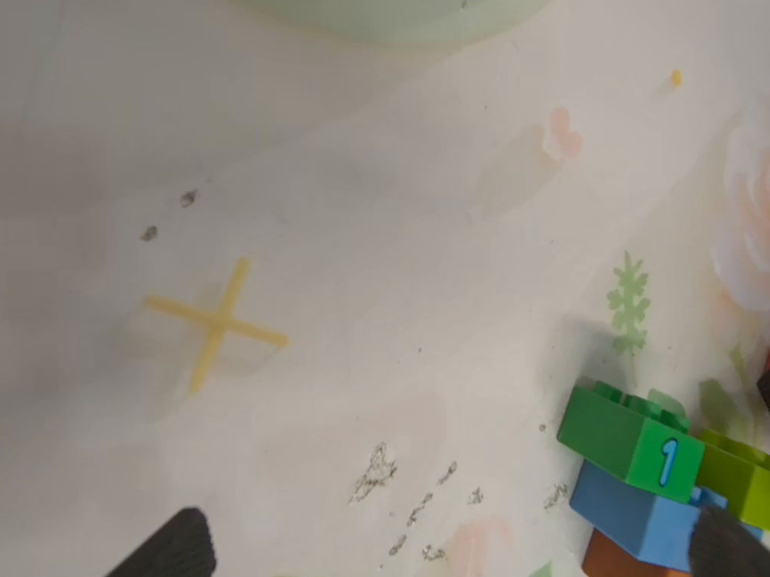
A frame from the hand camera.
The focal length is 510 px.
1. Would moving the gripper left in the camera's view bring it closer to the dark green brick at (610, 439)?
no
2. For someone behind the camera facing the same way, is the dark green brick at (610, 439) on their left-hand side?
no
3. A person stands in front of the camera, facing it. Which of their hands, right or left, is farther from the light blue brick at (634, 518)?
right
